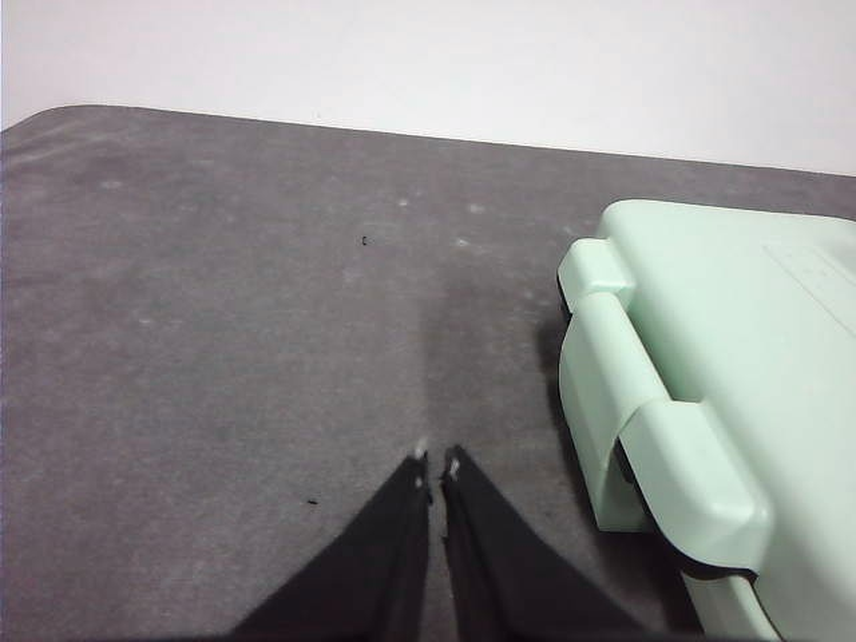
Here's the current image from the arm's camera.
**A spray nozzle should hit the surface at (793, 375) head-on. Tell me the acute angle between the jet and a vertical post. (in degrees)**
approximately 2°

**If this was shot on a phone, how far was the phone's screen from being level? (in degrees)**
approximately 57°

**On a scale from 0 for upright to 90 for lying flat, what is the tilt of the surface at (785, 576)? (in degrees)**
approximately 5°

